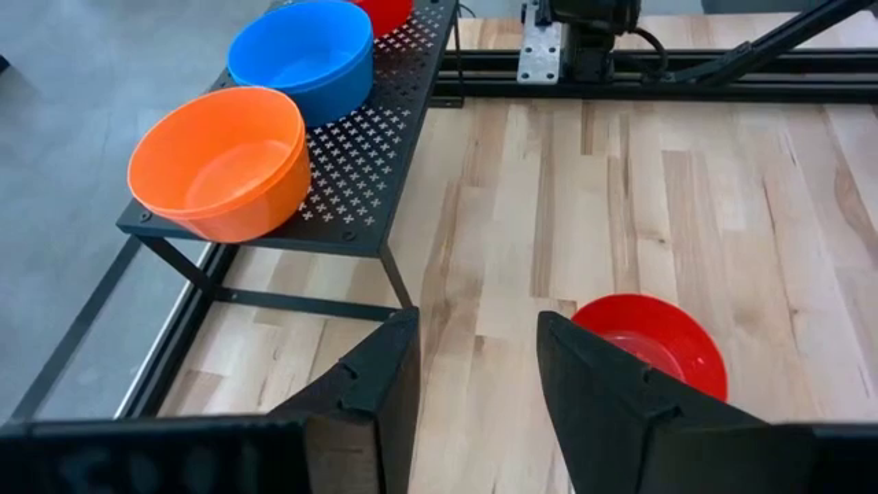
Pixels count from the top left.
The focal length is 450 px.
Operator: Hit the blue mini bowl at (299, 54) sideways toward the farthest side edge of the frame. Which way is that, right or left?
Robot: right
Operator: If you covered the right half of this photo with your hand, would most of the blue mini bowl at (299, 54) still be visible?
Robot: yes
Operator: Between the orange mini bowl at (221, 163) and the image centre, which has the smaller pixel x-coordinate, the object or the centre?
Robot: the object
